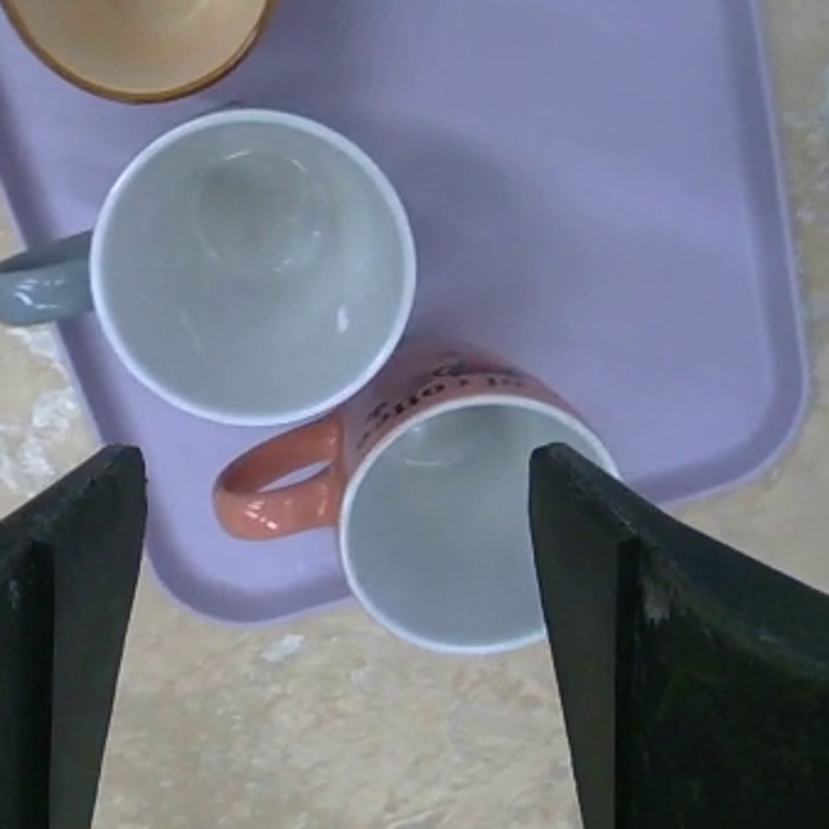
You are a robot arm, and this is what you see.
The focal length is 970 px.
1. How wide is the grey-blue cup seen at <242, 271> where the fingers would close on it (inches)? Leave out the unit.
2.6
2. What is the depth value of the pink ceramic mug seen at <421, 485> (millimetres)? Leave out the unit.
292
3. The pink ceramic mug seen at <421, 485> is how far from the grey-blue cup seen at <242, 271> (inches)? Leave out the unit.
3.3
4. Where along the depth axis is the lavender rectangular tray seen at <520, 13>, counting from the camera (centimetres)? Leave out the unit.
27.8
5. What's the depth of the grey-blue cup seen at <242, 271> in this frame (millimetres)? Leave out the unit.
277
